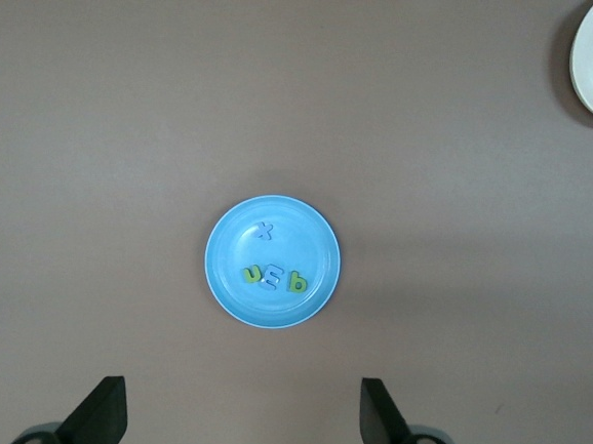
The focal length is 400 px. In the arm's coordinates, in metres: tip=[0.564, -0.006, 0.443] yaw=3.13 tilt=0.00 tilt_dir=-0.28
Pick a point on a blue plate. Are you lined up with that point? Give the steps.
Blue plate: at (272, 251)
Going straight down, the gripper lands at: (262, 265)
Offset right in the image ≈ 0.016 m
Offset up in the image ≈ 0.021 m
Image right, in the arm's axes = (cos(yaw), sin(yaw)) = (cos(3.13), sin(3.13)) = (-1.000, 0.012)
Image up, in the arm's axes = (-sin(yaw), cos(yaw)) = (-0.012, -1.000)
Move = offset right × image right + offset up × image up = 0.016 × (-1.000, 0.012) + 0.021 × (-0.012, -1.000) = (-0.016, -0.021) m
Goal = tip + move = (0.564, -0.006) + (-0.016, -0.021) = (0.548, -0.027) m
Length of the move = √((-0.016)² + (-0.021)²) = 0.026 m
Lined up (within 0.02 m)? 0.026 ≥ 0.02, so no
